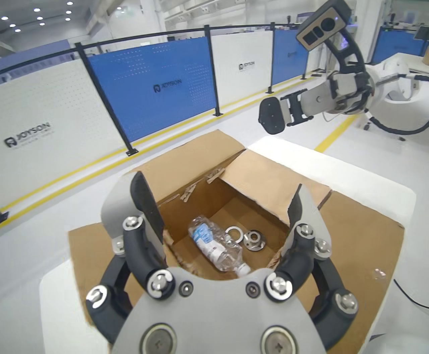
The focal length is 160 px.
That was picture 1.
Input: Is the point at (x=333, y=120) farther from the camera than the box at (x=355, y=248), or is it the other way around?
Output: In terms of distance to the camera, between the point at (x=333, y=120) and the box at (x=355, y=248) the larger belongs to the point at (x=333, y=120).
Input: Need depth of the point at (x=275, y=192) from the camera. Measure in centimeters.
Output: Along the camera's viewing axis, the point at (x=275, y=192) is 34.2 cm out.
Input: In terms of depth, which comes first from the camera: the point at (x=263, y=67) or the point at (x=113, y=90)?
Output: Of the point at (x=263, y=67) and the point at (x=113, y=90), the shallower in depth is the point at (x=113, y=90).
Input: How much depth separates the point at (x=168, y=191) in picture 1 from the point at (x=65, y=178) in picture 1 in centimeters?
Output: The point at (x=65, y=178) in picture 1 is more remote from the camera than the point at (x=168, y=191) in picture 1 by 135.0 cm.
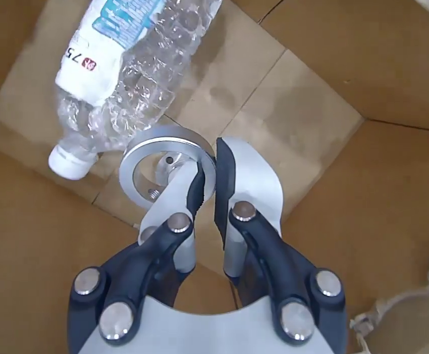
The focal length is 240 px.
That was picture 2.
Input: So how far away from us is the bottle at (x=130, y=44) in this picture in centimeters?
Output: The distance between the lens and the bottle at (x=130, y=44) is 14.5 cm.
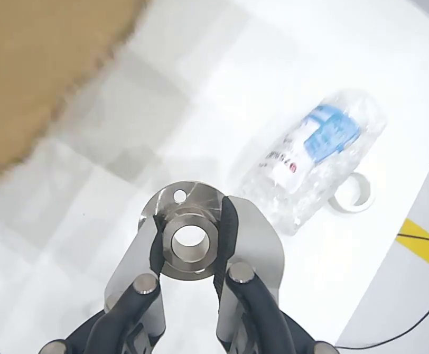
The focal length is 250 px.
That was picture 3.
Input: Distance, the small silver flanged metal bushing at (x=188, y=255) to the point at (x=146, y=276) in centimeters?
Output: The distance from the small silver flanged metal bushing at (x=188, y=255) to the point at (x=146, y=276) is 3.9 cm.
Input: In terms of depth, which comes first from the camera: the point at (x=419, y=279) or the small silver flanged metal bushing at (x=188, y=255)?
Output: Out of the point at (x=419, y=279) and the small silver flanged metal bushing at (x=188, y=255), closest to the camera is the small silver flanged metal bushing at (x=188, y=255).
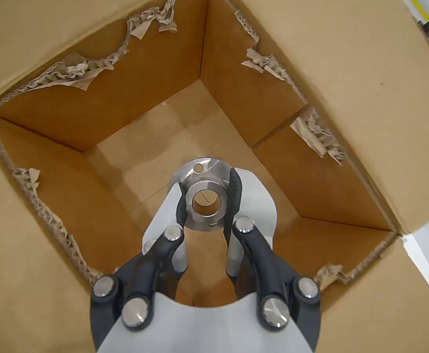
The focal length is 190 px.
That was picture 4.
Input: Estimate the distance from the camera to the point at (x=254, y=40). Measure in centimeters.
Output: The point at (x=254, y=40) is at a depth of 16.9 cm.
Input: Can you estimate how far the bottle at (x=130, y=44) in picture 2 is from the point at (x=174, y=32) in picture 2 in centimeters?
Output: Measured point to point, the point at (x=174, y=32) in picture 2 and the bottle at (x=130, y=44) in picture 2 are 3.0 cm apart.
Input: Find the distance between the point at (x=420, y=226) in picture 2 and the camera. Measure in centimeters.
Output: In camera coordinates, the point at (x=420, y=226) in picture 2 has a depth of 14.3 cm.
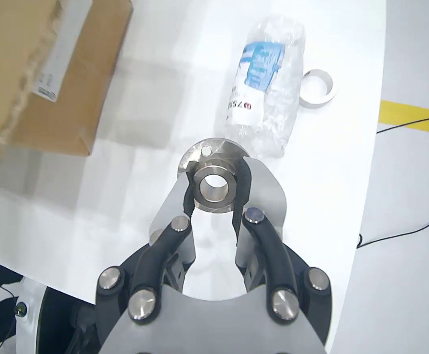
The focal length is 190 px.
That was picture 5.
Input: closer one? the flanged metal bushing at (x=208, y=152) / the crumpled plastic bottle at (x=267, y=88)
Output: From the camera's viewpoint, the closer of the flanged metal bushing at (x=208, y=152) and the crumpled plastic bottle at (x=267, y=88) is the flanged metal bushing.
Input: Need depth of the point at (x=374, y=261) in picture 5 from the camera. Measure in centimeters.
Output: The distance between the lens and the point at (x=374, y=261) in picture 5 is 73.9 cm.
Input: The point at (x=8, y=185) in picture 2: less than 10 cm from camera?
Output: No.
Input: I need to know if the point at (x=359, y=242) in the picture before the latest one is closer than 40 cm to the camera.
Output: Yes.
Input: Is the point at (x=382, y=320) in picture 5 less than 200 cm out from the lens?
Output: Yes.
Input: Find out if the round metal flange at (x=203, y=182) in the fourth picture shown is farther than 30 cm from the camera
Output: No.
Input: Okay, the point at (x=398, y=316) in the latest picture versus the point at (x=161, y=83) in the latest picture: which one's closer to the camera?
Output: Comparing the point at (x=398, y=316) in the latest picture with the point at (x=161, y=83) in the latest picture, the nearer to the camera is the point at (x=161, y=83) in the latest picture.
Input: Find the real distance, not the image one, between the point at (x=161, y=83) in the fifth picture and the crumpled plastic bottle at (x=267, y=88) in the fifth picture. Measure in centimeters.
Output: As the crow flies, the point at (x=161, y=83) in the fifth picture to the crumpled plastic bottle at (x=267, y=88) in the fifth picture is 15.2 cm.
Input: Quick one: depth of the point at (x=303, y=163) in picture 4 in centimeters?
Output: From where the picture was taken, the point at (x=303, y=163) in picture 4 is about 23.0 cm away.
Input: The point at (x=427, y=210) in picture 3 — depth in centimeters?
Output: The z-distance from the camera to the point at (x=427, y=210) in picture 3 is 95.0 cm.
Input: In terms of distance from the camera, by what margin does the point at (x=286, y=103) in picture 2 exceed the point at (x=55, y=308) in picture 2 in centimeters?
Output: Measured from the camera, the point at (x=286, y=103) in picture 2 sits behind the point at (x=55, y=308) in picture 2 by 7.6 cm.
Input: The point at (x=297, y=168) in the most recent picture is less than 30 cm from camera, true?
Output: Yes.
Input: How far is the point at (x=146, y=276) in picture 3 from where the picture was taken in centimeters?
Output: The camera sees the point at (x=146, y=276) in picture 3 at a depth of 8.3 cm.
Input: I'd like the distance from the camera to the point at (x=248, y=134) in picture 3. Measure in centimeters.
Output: The point at (x=248, y=134) in picture 3 has a depth from the camera of 28.6 cm.
